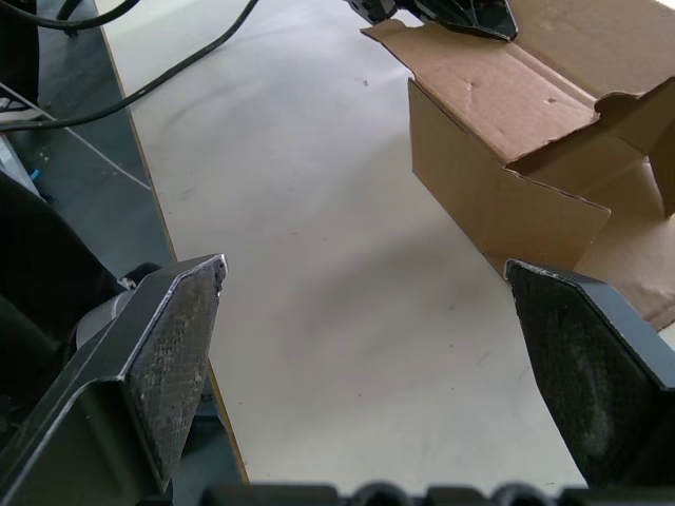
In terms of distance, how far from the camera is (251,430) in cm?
18.7

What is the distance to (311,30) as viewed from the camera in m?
0.333

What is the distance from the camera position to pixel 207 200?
0.262 metres

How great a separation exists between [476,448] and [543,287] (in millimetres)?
109

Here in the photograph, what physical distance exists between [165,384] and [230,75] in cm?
30.4

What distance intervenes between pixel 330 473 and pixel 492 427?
7.0cm

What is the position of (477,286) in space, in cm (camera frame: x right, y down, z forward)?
(6.7, 1.7, 20.1)

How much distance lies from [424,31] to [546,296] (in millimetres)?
164

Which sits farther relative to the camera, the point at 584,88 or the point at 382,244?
the point at 382,244

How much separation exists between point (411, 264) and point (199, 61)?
25.6 cm

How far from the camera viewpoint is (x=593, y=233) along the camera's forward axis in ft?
0.492

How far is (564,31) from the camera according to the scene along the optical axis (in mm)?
185

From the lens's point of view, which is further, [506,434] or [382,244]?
[382,244]

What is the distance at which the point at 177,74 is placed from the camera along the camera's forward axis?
0.334 meters

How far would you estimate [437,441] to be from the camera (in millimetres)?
170

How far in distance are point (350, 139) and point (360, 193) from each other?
0.146 ft

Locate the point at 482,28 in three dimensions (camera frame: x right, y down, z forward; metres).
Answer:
(0.066, -0.103, 0.189)

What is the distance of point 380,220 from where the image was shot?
0.230m

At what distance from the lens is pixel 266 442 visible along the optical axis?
0.602 ft

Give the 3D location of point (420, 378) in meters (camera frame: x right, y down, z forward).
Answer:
(0.036, 0.057, 0.183)
